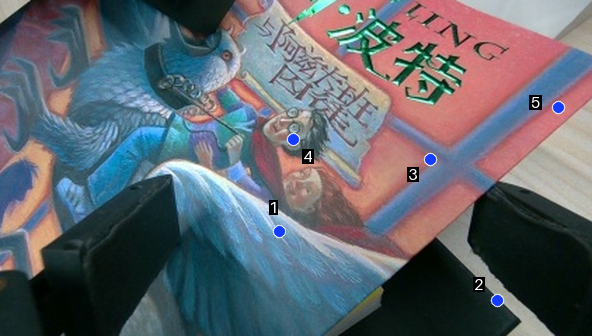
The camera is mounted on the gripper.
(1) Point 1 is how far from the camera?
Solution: About 7.8 centimetres
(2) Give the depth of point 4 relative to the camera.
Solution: About 8.8 centimetres
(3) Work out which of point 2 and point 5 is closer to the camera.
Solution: Point 5
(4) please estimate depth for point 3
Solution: About 7.7 centimetres
